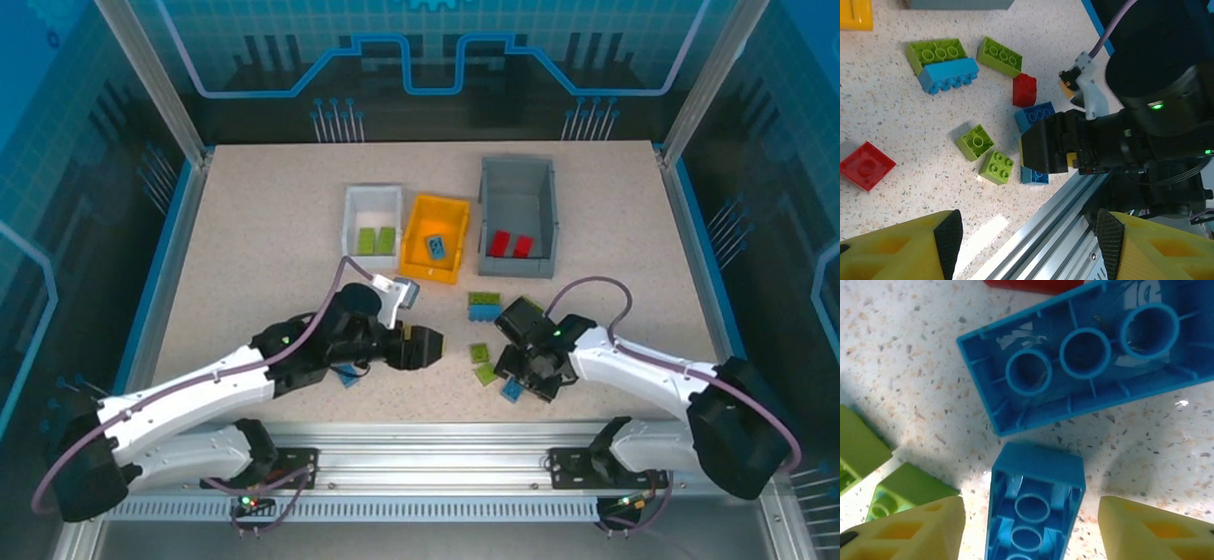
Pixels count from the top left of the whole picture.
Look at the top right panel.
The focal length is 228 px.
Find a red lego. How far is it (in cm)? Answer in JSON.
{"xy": [866, 165], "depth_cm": 19.3}
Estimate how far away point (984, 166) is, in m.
0.275
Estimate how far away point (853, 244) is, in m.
0.063
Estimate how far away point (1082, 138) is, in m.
0.227
